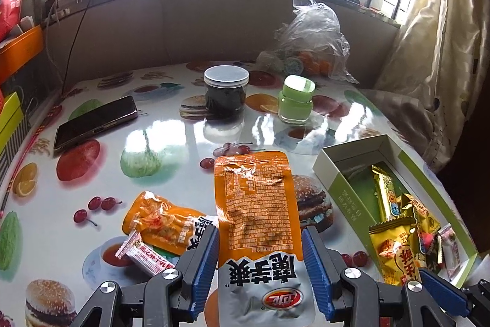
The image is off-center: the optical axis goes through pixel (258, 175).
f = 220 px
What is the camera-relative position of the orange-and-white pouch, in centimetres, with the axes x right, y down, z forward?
(0.4, 6.2, 11.0)
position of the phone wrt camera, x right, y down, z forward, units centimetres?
(-23.2, -10.8, 29.8)
